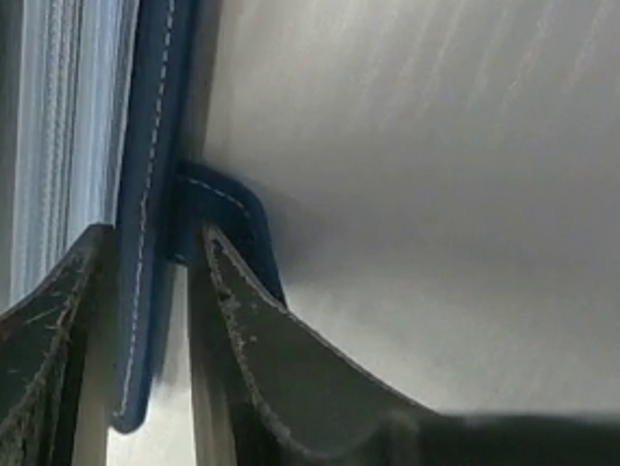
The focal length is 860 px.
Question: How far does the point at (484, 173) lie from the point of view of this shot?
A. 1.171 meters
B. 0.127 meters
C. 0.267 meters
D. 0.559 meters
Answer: B. 0.127 meters

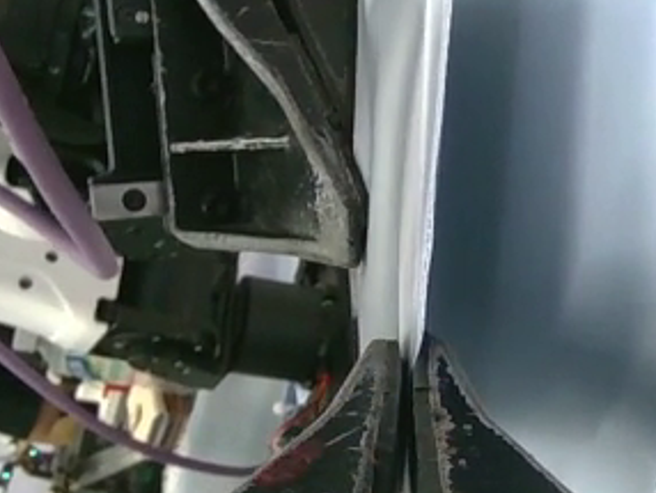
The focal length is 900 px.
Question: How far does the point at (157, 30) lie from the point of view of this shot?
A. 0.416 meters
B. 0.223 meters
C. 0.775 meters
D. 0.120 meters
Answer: B. 0.223 meters

